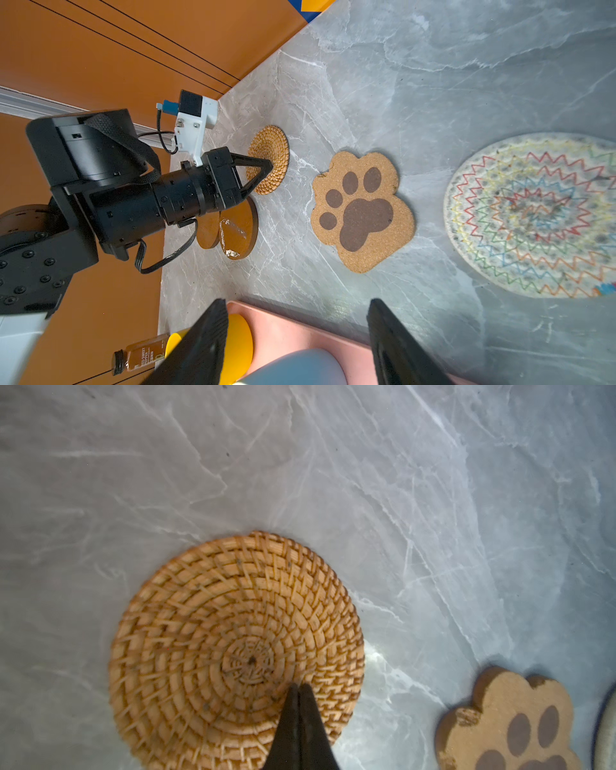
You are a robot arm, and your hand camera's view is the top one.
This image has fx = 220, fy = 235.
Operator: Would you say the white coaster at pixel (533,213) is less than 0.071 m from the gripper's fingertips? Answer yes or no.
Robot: no
